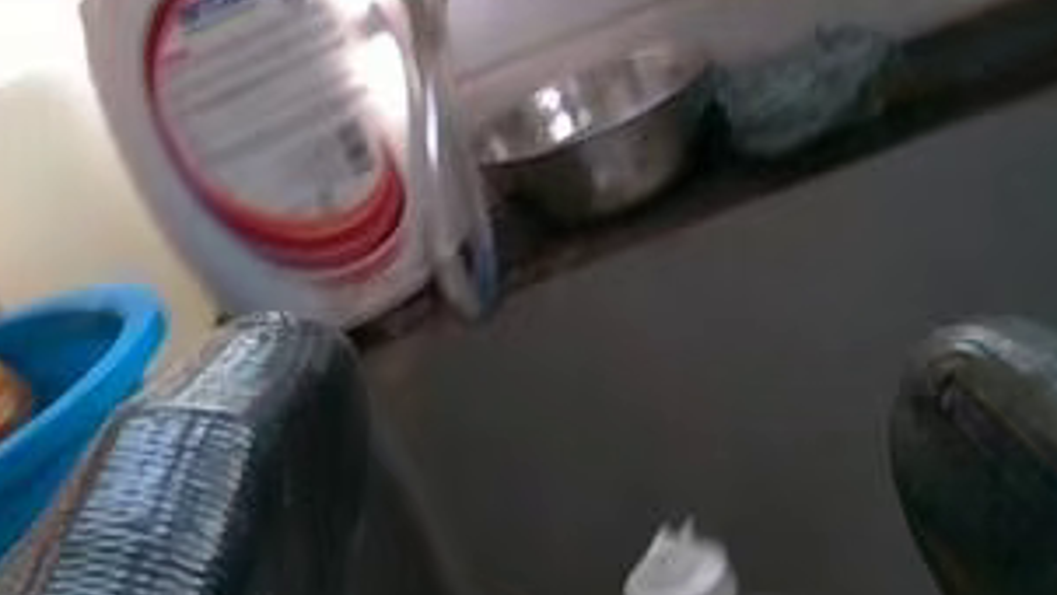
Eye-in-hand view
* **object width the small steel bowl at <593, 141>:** 7.4 cm
